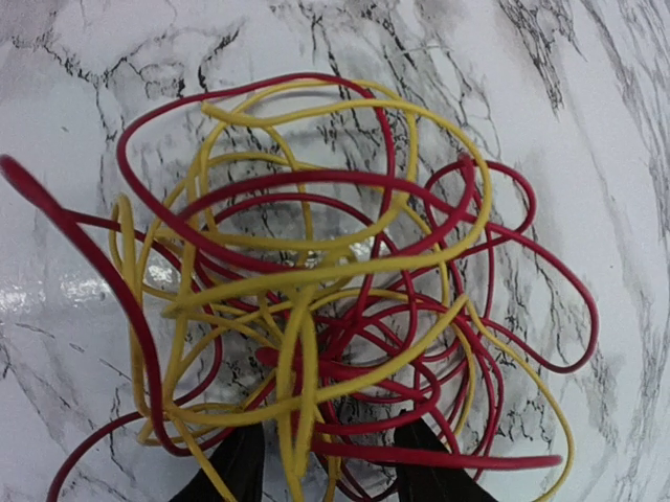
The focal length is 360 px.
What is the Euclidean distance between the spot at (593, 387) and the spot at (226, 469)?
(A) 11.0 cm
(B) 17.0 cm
(B)
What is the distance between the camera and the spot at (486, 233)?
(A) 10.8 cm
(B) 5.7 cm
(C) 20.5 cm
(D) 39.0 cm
(A)
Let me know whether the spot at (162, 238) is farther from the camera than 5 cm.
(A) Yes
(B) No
(A)
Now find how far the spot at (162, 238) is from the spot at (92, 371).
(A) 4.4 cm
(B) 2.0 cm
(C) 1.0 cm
(A)
